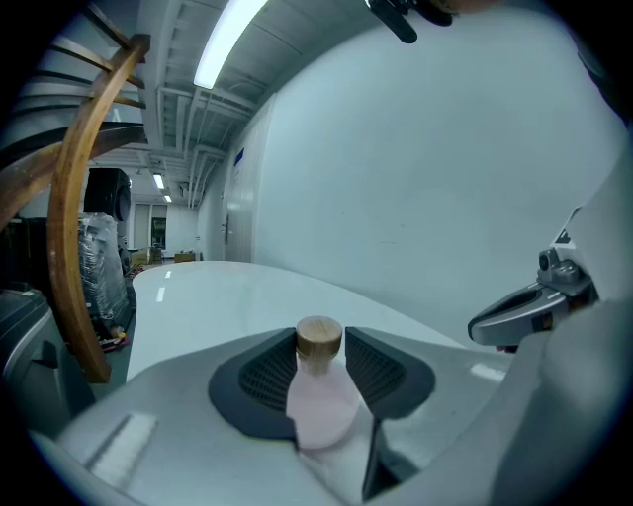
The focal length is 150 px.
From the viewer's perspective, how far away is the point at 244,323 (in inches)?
9.74

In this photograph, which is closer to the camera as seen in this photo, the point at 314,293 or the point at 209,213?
the point at 314,293

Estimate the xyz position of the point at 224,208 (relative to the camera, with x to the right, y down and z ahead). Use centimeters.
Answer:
(-111.9, -54.5, 155.2)

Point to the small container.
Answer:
(318, 396)

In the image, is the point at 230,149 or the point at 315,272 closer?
the point at 315,272

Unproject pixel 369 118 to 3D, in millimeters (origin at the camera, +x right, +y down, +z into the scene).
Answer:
(171, -466, 393)

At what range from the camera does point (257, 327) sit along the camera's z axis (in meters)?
0.241

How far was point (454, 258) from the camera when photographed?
27.8cm

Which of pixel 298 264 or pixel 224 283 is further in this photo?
pixel 298 264

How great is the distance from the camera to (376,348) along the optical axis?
0.067 metres

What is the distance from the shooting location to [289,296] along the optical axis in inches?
15.38

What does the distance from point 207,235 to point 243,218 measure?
89.53 inches

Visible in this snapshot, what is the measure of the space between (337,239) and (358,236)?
0.079 meters

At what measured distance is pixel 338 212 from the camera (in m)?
0.499

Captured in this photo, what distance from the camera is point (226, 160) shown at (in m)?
1.681

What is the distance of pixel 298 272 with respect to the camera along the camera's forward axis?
64.9 cm

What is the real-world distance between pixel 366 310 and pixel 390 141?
48.3cm

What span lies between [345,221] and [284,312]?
33.4 cm

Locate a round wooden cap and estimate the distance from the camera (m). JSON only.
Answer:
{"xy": [318, 339], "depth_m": 0.081}
